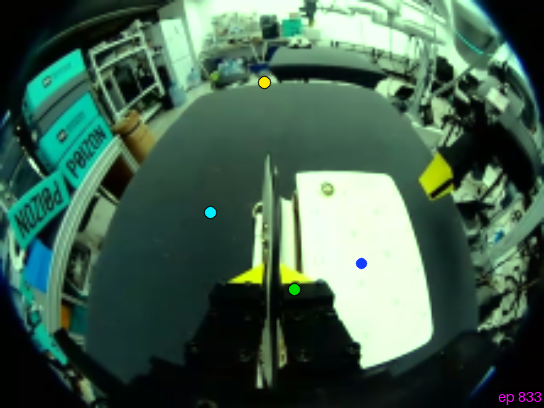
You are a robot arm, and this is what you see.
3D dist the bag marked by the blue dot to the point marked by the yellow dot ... 3477 mm
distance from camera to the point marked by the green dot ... 82 mm
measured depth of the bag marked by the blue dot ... 132 mm
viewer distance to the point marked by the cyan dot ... 252 mm
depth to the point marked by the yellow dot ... 2771 mm
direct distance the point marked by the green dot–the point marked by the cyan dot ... 199 mm
